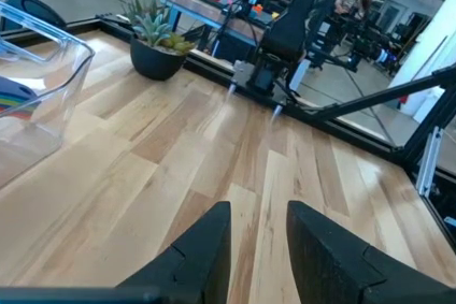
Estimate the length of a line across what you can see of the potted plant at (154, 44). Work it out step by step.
Real size ~ 13.3 cm
Opposite edges: (127, 12), (176, 70)
Size in pixels = sqrt((176 - 127)**2 + (70 - 12)**2) = 76 px
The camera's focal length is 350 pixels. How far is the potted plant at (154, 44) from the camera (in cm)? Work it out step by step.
Depth = focal length * real size / size in pixels = 350 * 13.3 / 76 = 61.2 cm
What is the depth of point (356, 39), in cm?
381.3
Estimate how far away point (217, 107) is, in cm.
63.7
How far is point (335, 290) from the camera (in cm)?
7.1
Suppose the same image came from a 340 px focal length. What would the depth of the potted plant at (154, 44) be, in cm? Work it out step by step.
Depth = focal length * real size / size in pixels = 340 * 13.3 / 76 = 59.5 cm
